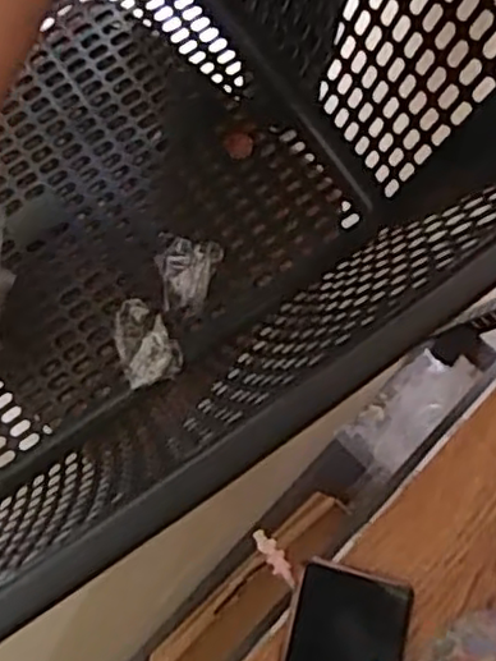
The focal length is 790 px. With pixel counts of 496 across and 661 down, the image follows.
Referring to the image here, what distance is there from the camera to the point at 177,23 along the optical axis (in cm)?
61.8

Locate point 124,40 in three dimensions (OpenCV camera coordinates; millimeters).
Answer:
(-98, -231, 610)

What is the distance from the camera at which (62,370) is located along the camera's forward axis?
571 millimetres

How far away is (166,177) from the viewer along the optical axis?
600 millimetres

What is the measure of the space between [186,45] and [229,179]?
4.63 inches

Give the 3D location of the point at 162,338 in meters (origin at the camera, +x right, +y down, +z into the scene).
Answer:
(-0.062, 0.004, 0.572)

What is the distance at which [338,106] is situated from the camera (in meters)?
0.581

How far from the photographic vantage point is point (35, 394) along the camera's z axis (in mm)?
568

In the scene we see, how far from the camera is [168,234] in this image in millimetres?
591

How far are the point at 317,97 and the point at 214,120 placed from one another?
8.2 cm

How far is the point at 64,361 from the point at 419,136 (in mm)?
291

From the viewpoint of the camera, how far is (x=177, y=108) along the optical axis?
1.996 feet

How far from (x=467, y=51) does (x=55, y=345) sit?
13.26 inches

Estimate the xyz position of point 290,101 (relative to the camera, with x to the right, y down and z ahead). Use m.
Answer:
(0.033, -0.178, 0.606)

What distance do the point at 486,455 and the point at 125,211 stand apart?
1.022 ft

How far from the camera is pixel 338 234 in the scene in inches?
23.92

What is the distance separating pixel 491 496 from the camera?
1.889 ft

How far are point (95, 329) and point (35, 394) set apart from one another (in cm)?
6.3
